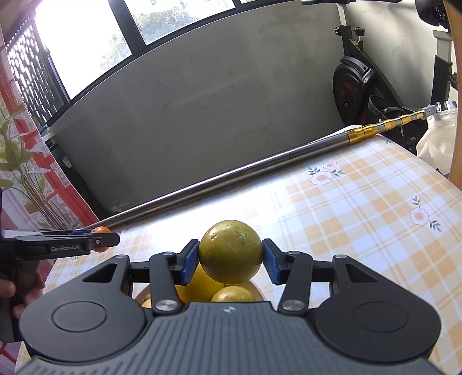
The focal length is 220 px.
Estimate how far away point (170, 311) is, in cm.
5.4
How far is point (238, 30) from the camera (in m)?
1.021
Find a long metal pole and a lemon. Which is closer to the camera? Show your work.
Long metal pole: at (313, 148), depth ≈ 39.4 cm
Lemon: at (230, 247), depth ≈ 11.8 cm
Comparison: 11.8 < 39.4
Closer to the camera: lemon
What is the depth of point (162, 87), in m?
1.202
